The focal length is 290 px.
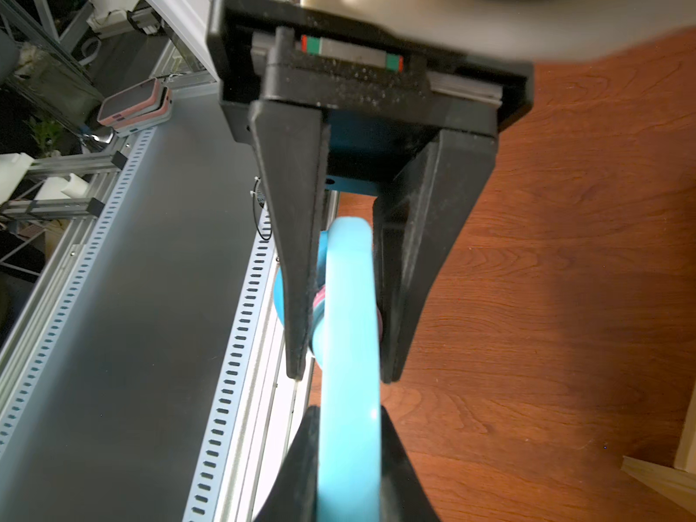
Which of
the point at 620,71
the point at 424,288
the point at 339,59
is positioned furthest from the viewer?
the point at 620,71

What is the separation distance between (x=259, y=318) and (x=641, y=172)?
21.07 inches

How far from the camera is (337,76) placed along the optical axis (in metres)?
0.080

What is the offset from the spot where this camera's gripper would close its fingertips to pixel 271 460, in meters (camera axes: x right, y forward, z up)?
(-0.093, 0.260, -0.174)

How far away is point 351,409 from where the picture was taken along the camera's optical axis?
6.8 centimetres

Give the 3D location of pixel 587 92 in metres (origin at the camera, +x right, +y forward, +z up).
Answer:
(0.353, 0.427, 0.232)

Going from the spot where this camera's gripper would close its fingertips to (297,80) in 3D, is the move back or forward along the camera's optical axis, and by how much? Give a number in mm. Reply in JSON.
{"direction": "back", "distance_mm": 19}

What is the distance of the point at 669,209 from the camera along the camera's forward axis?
0.344 m

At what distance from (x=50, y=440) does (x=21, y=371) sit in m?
0.151

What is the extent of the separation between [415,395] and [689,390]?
259mm

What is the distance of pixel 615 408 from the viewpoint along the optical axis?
293 mm

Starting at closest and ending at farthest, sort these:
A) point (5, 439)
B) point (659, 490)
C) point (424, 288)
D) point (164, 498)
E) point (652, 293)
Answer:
point (424, 288) → point (659, 490) → point (652, 293) → point (164, 498) → point (5, 439)

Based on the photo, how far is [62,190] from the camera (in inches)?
25.61

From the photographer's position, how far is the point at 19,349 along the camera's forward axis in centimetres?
52.5

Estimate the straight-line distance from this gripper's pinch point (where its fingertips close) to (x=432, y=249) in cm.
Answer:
6.0

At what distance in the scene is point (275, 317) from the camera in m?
0.425

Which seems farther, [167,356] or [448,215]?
[167,356]

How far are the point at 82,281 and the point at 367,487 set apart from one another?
697 mm

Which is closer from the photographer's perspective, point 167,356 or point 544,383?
point 544,383

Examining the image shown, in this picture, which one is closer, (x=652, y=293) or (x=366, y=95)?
(x=366, y=95)

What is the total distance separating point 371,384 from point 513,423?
0.320 metres

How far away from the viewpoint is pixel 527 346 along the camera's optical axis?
13.04 inches

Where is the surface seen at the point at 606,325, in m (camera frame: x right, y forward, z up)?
(0.281, 0.319, -0.065)

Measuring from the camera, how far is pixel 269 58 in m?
0.080

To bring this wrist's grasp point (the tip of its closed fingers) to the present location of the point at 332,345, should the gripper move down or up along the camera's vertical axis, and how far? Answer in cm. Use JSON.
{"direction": "up", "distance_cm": 2.9}

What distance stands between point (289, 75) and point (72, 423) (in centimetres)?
60.7

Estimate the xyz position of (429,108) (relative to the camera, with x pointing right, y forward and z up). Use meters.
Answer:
(0.024, 0.086, 0.042)
